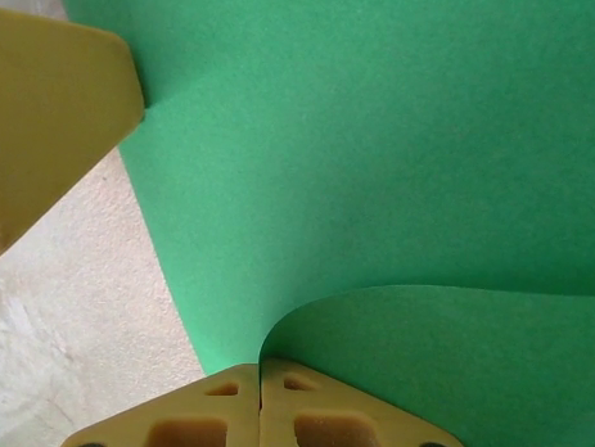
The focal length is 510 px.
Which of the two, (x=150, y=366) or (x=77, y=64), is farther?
(x=150, y=366)

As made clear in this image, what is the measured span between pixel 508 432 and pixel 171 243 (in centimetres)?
6.6

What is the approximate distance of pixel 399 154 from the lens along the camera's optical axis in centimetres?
6.4

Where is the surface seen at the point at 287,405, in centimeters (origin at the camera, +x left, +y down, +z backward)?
(0.2, 2.6, -7.5)

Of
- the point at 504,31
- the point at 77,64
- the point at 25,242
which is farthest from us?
the point at 25,242

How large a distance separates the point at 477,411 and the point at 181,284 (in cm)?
6.0

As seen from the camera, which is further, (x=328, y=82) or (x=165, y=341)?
(x=165, y=341)

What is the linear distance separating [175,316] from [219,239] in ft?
0.10

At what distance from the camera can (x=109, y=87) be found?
0.08 meters

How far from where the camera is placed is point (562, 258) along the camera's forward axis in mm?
57

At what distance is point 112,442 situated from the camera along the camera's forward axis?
0.209 feet

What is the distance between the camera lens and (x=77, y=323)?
148 mm

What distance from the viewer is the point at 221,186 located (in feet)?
0.28

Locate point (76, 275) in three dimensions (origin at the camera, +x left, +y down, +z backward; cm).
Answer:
(6.1, 1.4, -13.7)

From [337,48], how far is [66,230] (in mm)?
98

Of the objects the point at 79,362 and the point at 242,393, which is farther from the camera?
the point at 79,362

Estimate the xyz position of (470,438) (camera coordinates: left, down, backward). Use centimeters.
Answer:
(-2.4, 2.9, -7.2)

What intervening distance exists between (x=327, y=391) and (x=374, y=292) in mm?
19

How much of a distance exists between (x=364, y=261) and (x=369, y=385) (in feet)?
0.07

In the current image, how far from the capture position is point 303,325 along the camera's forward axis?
0.09m

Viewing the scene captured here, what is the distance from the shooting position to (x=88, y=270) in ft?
0.43

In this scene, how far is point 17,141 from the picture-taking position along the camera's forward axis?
6.3cm

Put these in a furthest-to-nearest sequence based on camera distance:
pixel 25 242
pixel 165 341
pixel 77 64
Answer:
pixel 25 242, pixel 165 341, pixel 77 64
